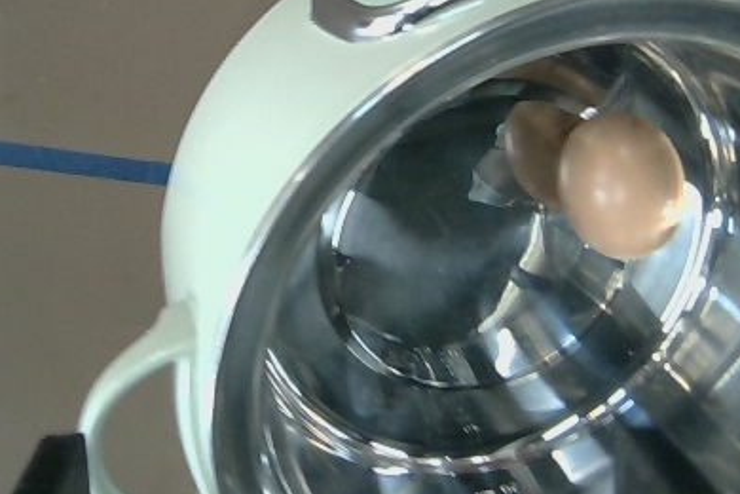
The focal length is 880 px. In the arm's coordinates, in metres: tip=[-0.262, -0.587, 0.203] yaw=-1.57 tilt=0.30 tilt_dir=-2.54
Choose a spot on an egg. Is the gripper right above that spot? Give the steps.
Egg: at (619, 164)
Where the gripper would land: (282, 283)
Offset right in the image ~ 0.126 m
Offset up in the image ~ -0.001 m
Image right, in the arm's axes = (cos(yaw), sin(yaw)) = (cos(-1.57), sin(-1.57)) = (0.001, -1.000)
Image up, in the arm's axes = (-sin(yaw), cos(yaw)) = (1.000, 0.001)
Move = offset right * image right + offset up * image up = 0.126 * (0.001, -1.000) + (-0.001) * (1.000, 0.001) = (-0.001, -0.126) m
Goal = tip + move = (-0.262, -0.587) + (-0.001, -0.126) = (-0.263, -0.713) m
Distance to move = sqrt((-0.001)**2 + (-0.126)**2) = 0.126 m
Lined up (within 0.02 m)? 0.126 >= 0.02, so no
